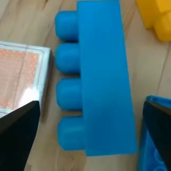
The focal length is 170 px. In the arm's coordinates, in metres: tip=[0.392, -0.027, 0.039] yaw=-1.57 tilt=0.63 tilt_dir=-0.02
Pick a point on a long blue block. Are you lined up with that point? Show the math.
Long blue block: at (100, 74)
Where the gripper would land if lowered vertically: (91, 111)
Gap right in the picture: about 0.007 m
Gap up in the picture: about 0.030 m
Picture right, in the arm's axes = (cos(yaw), sin(yaw)) = (cos(-1.57), sin(-1.57)) = (0.001, -1.000)
Picture up, in the arm's axes = (-sin(yaw), cos(yaw)) = (1.000, 0.001)
Move = gap right * picture right + gap up * picture up = 0.007 * (0.001, -1.000) + 0.030 * (1.000, 0.001) = (0.030, -0.007) m
Goal = tip + move = (0.392, -0.027) + (0.030, -0.007) = (0.422, -0.034) m
Length of the move = sqrt(0.030^2 + (-0.007)^2) = 0.031 m
Lined up (within 0.02 m)? 0.031 >= 0.02, so no
